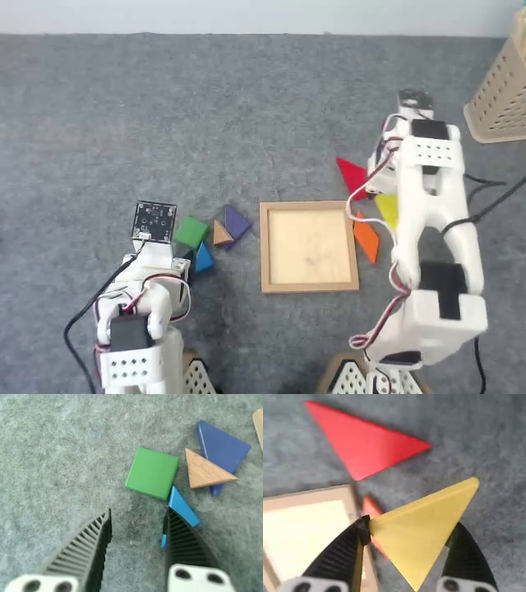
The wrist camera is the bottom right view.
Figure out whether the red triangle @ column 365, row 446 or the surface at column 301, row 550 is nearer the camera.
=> Should be the red triangle @ column 365, row 446.
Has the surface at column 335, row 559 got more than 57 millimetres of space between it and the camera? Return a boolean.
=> true
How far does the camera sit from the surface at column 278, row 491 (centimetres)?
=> Estimated at 17.6 centimetres.
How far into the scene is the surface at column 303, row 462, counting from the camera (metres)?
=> Maybe 0.163 metres.
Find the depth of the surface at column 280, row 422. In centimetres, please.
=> 15.1 centimetres from the camera.
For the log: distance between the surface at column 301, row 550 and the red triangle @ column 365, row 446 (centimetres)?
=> Close to 12.7 centimetres.
